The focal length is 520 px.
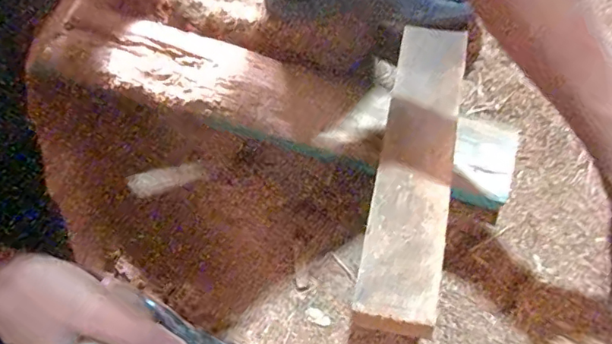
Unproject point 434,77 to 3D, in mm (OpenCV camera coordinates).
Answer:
(128, -94, 506)

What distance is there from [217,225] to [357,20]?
277 millimetres

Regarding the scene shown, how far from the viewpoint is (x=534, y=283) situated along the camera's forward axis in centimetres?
52.6

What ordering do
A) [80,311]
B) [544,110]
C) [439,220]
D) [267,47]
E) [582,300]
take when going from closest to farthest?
[80,311] < [439,220] < [582,300] < [544,110] < [267,47]

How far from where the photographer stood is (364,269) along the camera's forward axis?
1.352 feet

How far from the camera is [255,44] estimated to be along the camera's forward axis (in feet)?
2.10

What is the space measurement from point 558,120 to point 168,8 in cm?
47.9

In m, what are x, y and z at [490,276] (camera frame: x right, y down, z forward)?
(0.198, 0.112, 0.537)

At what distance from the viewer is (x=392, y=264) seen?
0.41 metres

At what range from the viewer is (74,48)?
1.921 feet

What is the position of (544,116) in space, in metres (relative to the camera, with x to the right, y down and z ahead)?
(0.271, -0.063, 0.564)

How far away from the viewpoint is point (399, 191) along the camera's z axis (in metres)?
0.44

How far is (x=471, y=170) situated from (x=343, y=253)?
0.16 m

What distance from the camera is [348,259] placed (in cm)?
55.4

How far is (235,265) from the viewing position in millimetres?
590

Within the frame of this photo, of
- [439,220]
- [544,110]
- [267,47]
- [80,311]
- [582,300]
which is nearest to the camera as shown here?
[80,311]

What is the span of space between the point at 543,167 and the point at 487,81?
0.383 ft

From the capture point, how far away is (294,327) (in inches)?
21.67

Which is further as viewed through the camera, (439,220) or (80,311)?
(439,220)

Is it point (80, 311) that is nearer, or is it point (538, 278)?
point (80, 311)

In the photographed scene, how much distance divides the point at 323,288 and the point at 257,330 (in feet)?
0.27

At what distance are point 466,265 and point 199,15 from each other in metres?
0.43

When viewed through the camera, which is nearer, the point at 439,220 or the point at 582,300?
the point at 439,220
